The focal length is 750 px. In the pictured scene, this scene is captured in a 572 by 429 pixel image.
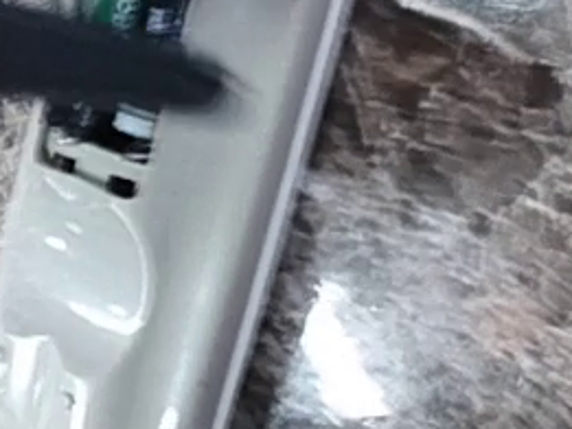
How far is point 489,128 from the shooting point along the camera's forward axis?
0.10 m

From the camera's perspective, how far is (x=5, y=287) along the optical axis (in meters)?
0.12

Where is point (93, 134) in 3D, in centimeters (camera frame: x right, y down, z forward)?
(-2.9, -1.2, 10.9)

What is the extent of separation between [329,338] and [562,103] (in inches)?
1.90

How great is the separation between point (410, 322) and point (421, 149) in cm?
2.5

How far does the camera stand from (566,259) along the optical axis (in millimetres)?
95

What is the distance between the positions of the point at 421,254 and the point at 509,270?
1.3cm

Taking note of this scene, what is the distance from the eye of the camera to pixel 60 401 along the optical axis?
0.11 meters

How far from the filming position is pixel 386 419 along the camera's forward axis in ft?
0.35

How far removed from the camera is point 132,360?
105 mm

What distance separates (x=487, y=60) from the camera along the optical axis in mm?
101

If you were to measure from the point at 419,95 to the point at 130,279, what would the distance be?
4.9 centimetres

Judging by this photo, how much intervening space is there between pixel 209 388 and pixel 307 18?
5.5cm

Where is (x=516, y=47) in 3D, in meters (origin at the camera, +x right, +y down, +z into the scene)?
(0.032, -0.023, 0.099)

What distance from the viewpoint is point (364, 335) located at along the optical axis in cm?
11.0

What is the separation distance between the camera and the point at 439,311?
0.10m

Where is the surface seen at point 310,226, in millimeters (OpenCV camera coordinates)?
(4, 2, 115)

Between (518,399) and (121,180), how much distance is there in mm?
64
